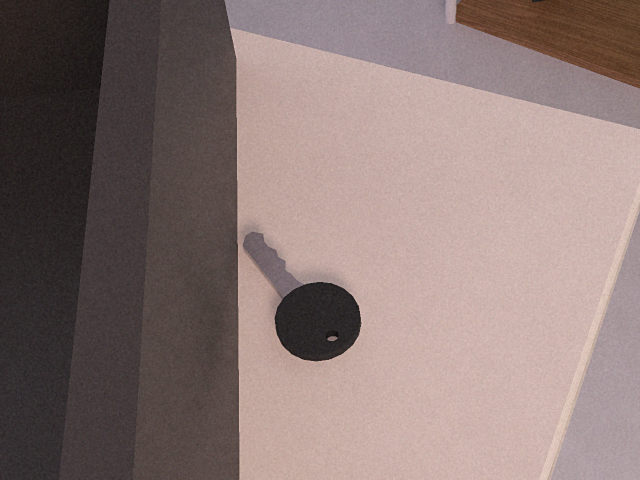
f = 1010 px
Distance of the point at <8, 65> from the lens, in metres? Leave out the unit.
0.376
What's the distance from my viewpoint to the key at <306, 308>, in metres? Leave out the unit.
0.320
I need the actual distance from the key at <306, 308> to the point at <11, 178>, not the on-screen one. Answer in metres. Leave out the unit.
0.123
